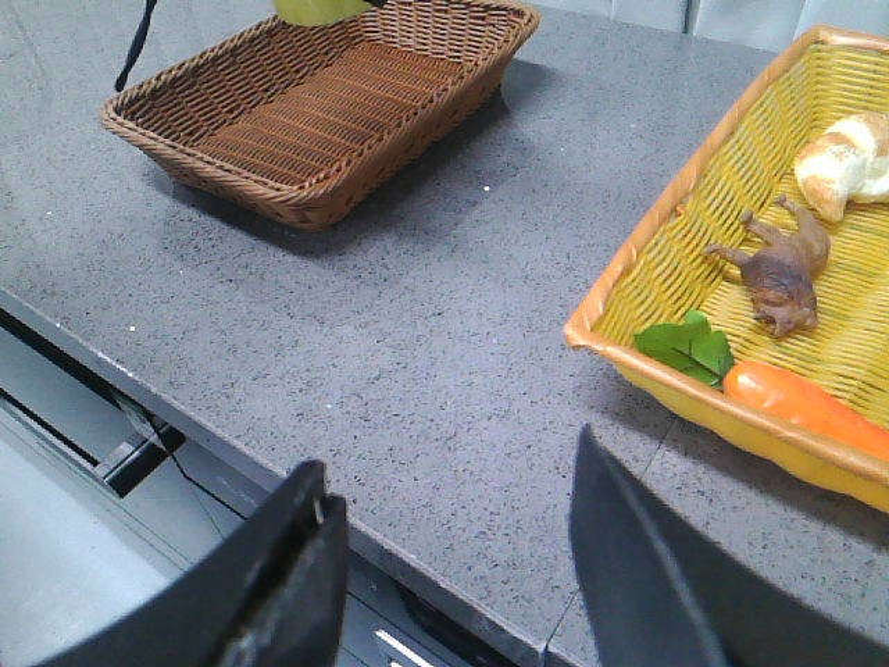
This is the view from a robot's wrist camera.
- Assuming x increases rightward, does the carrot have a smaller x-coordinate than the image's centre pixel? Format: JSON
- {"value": "no"}
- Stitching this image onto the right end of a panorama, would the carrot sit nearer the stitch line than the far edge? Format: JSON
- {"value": "no"}
